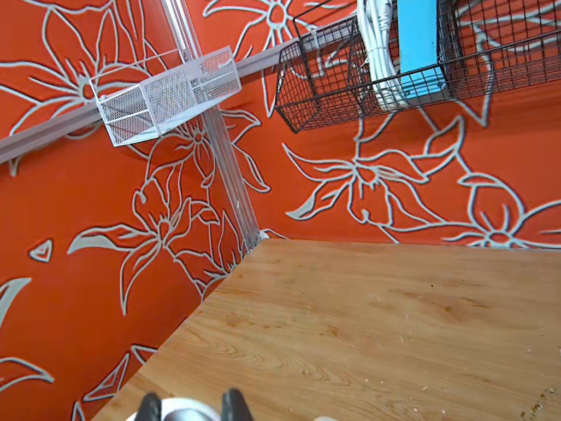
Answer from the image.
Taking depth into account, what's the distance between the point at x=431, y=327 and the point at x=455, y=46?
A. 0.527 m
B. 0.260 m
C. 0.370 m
C.
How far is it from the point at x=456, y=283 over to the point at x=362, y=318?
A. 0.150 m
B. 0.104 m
A.
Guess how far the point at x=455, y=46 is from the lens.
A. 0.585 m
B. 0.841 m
A.
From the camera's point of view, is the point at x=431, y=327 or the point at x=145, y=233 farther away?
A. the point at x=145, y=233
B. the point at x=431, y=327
A.
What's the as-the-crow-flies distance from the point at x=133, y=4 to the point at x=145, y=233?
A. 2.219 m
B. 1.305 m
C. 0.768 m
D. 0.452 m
D.
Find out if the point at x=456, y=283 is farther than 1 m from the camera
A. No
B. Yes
A.
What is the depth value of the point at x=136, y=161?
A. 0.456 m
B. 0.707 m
B.
